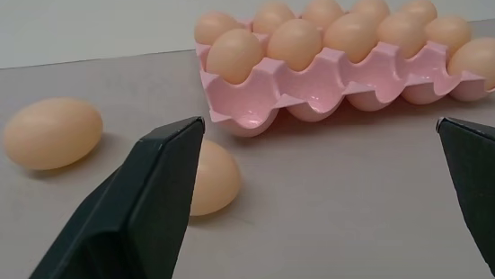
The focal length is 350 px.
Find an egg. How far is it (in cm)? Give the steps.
Location: (57, 130)
Edge pixels: (42, 101), (64, 166)
Span in the image = √((64 - 42)² + (166 - 101)²) = 69 px
Actual span ≈ 3.7 cm
Distance = focal length · actual span / span in the image = 350 · 3.7 / 69 = 18.8 cm
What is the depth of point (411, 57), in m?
0.275
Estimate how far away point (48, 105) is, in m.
0.190
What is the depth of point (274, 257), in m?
0.159
